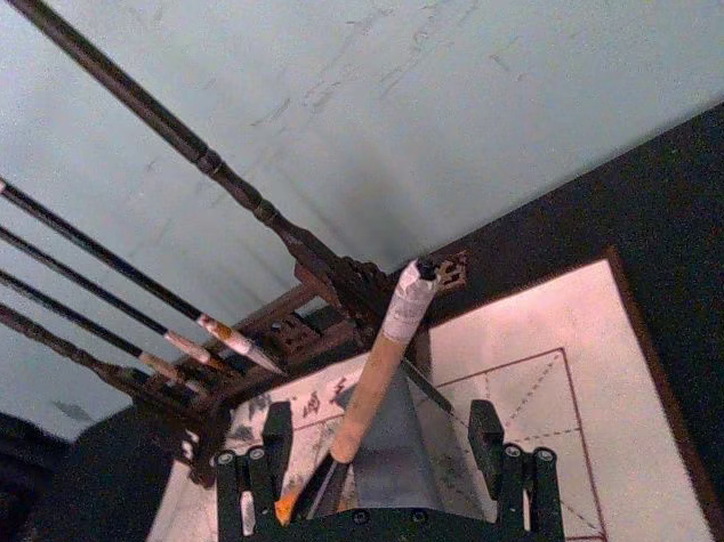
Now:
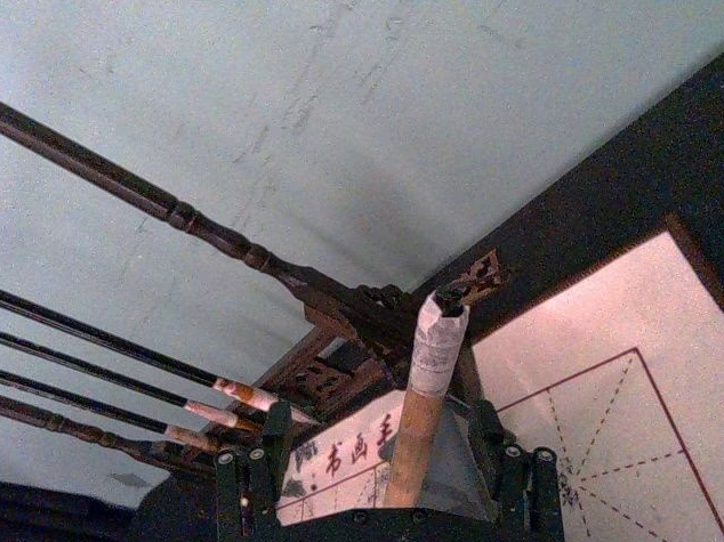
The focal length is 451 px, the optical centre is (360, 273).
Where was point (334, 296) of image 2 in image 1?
[323, 259]
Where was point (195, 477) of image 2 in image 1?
[155, 406]
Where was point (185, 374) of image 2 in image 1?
[173, 304]
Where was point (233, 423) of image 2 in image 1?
[205, 360]
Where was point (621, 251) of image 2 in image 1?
[568, 269]
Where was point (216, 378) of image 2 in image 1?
[200, 313]
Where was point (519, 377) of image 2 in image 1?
[464, 359]
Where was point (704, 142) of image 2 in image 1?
[650, 193]
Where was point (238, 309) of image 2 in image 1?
[221, 261]
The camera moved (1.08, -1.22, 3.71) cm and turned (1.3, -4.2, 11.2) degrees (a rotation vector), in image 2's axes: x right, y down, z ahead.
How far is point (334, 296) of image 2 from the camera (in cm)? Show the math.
In image 1: (323, 259)
Lens distortion: small
Without the rotation = (323, 259) rotated by (-1.3, 4.2, -11.2) degrees = (355, 273)
Disparity in y = 273 - 296 = -23 px
Pixels from centre = 273 - 273 = 0 px
Depth = (focal length * move down - pixels from centre * move ahead) / disparity = (451 * (-1.22) - 0 * 3.71) / (-23) = (-550.22 - 0) / (-23) = -550.22 / (-23) = 23.9 cm
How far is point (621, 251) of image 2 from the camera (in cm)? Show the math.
In image 1: (568, 269)
Lens distortion: small
Without the rotation = (568, 269) rotated by (-1.3, 4.2, -11.2) degrees = (605, 234)
Disparity in y = 234 - 251 = -17 px
Pixels from centre = 234 - 273 = -39 px
Depth = (focal length * move down - pixels from centre * move ahead) / disparity = (451 * (-1.22) - (-39) * 3.71) / (-17) = (-550.22 - (-144.69)) / (-17) = -405.53 / (-17) = 23.9 cm
